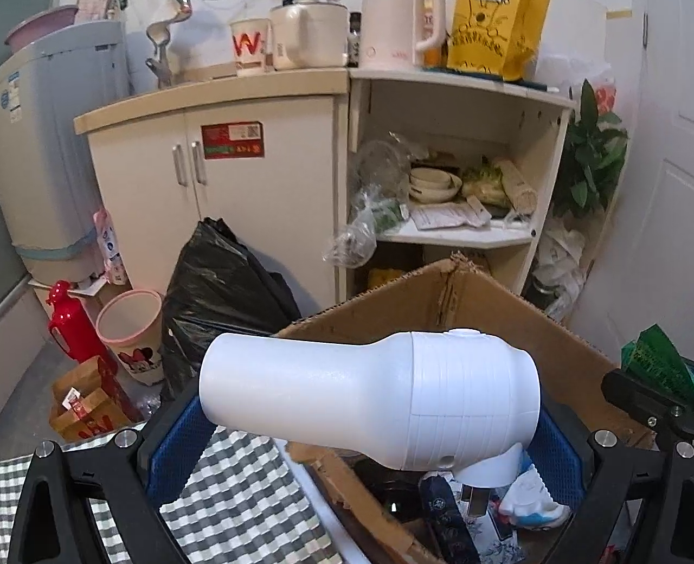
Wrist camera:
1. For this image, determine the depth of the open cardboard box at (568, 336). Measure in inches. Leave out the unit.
10.0
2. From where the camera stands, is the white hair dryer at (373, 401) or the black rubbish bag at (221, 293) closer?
white hair dryer
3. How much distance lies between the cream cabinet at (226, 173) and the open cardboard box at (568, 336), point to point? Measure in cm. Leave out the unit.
68.9
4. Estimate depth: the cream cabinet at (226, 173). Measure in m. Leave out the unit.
0.674
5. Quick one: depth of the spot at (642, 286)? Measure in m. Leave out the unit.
0.647
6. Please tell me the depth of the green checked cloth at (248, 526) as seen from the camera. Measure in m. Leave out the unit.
0.216
